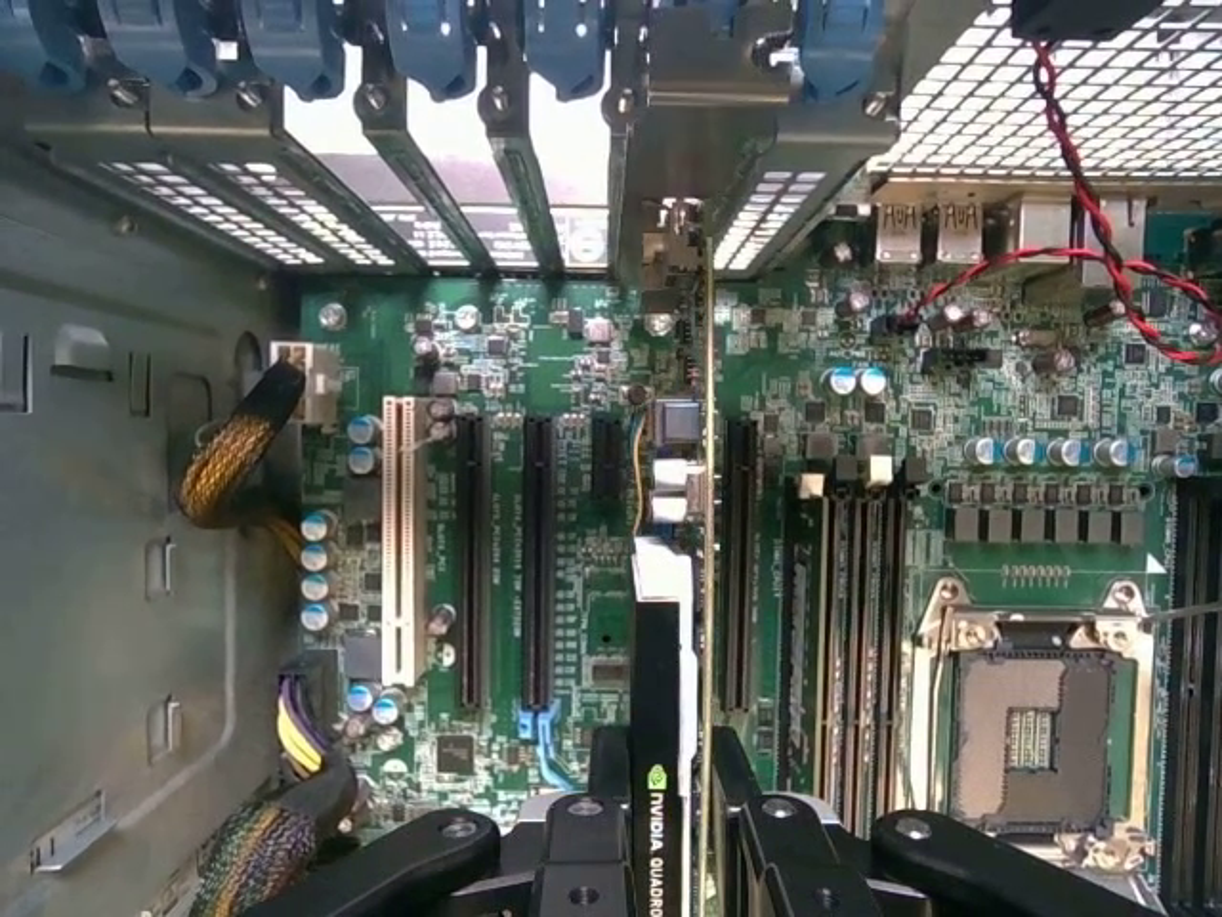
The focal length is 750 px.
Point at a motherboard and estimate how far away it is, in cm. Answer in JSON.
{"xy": [944, 514], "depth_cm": 23.5}
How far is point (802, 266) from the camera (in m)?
0.232
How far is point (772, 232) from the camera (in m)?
0.178
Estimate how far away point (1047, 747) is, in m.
0.237
